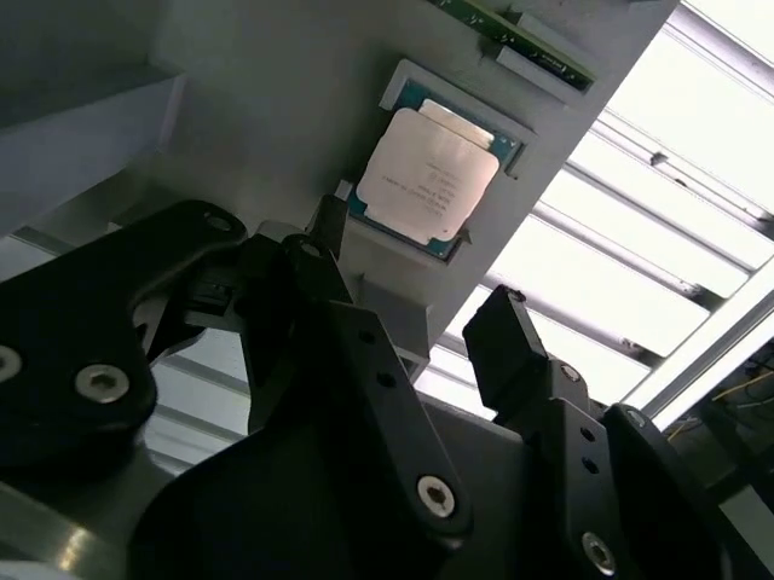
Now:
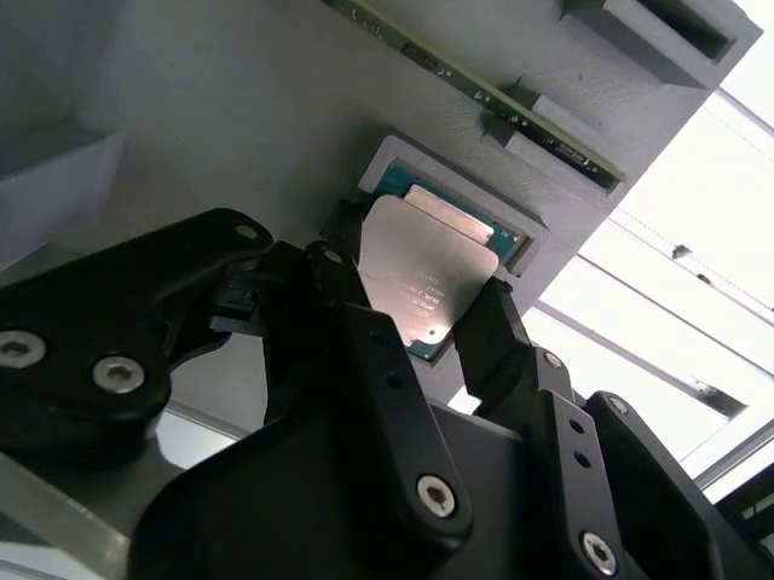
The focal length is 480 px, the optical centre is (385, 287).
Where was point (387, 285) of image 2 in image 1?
[405, 187]
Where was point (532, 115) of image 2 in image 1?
[518, 29]
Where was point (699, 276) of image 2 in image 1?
[676, 180]
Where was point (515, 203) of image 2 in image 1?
[511, 116]
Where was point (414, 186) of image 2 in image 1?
[426, 100]
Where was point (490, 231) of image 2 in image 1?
[491, 137]
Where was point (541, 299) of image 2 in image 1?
[537, 206]
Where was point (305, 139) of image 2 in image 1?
[334, 69]
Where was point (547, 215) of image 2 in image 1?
[537, 123]
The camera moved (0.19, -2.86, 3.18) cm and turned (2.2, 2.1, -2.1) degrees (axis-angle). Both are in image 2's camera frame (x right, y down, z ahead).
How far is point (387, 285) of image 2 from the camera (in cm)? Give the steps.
Same point in image 1: (405, 187)
Lens distortion: small
Without the rotation = (405, 187) rotated by (-2.2, -2.1, 2.1) degrees = (391, 207)
Shift in y = 207 - 285 = -78 px
Pixels from centre = 207 - 287 = -80 px
Depth = (focal length * move down - pixels from centre * move ahead) / shift = (480 * (-2.86) - (-80) * 3.18) / (-78) = (-1372.8 - (-254.4)) / (-78) = -1118.4 / (-78) = 14.3 cm
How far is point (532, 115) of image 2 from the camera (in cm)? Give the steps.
Same point in image 1: (518, 29)
Lens distortion: small
Without the rotation = (518, 29) rotated by (-2.2, -2.1, 2.1) degrees = (506, 59)
Shift in y = 59 - 115 = -56 px
Pixels from centre = 59 - 287 = -228 px
Depth = (focal length * move down - pixels from centre * move ahead) / shift = (480 * (-2.86) - (-228) * 3.18) / (-56) = (-1372.8 - (-725.04)) / (-56) = -647.76 / (-56) = 11.6 cm
